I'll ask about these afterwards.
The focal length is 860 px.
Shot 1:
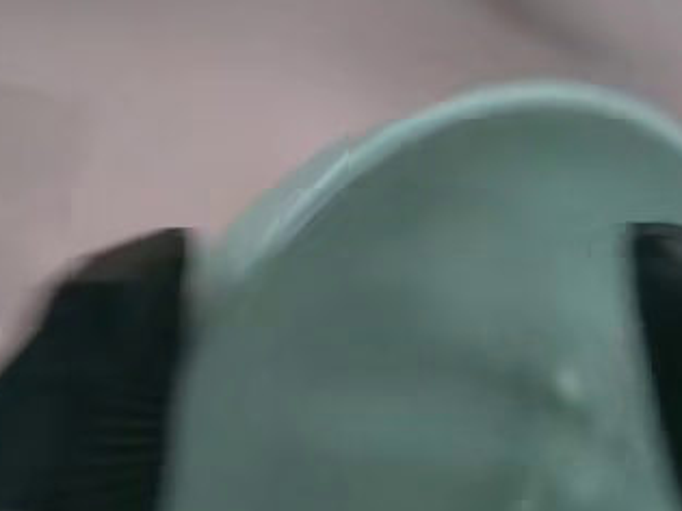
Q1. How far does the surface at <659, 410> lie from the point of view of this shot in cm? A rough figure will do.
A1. Roughly 9 cm.

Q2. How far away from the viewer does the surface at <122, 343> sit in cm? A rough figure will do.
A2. Roughly 8 cm.

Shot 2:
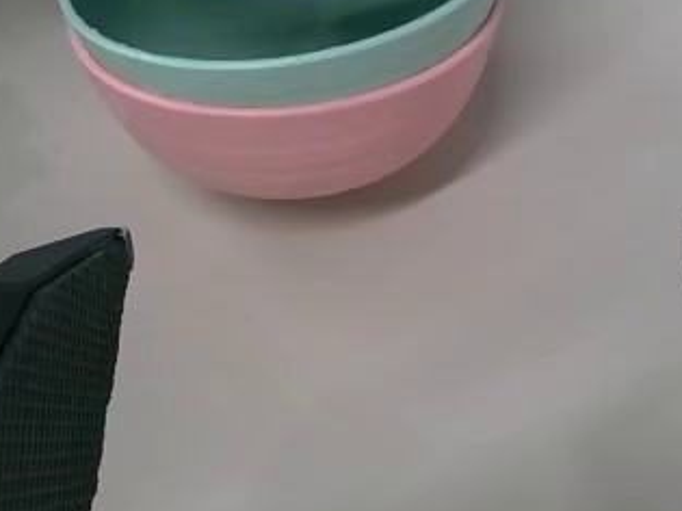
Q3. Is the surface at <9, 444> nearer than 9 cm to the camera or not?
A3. Yes.

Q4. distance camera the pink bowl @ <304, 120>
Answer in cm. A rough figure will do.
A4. Roughly 21 cm.

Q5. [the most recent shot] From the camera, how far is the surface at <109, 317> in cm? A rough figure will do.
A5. Roughly 9 cm.

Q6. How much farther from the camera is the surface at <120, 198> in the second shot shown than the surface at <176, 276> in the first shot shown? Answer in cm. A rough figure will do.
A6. 21 cm.

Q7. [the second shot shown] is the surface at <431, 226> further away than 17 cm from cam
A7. Yes.

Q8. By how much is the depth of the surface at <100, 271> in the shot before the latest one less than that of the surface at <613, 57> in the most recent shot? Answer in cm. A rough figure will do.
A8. 23 cm.

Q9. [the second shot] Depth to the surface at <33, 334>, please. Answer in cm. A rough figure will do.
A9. Roughly 7 cm.

